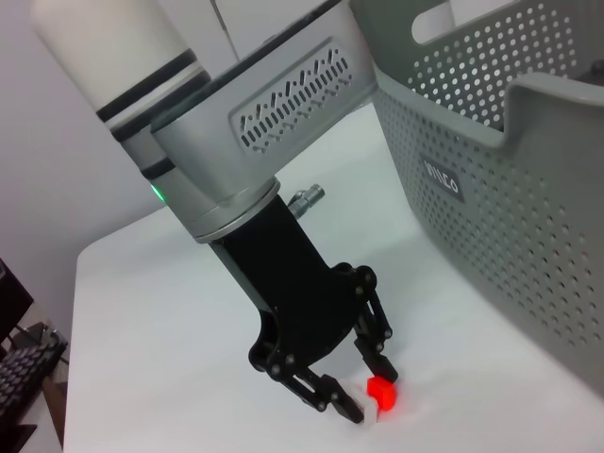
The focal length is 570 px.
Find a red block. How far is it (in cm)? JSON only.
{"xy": [380, 389], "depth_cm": 36.7}
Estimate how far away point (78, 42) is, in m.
0.25
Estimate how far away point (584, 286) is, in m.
0.27
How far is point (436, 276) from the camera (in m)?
0.46
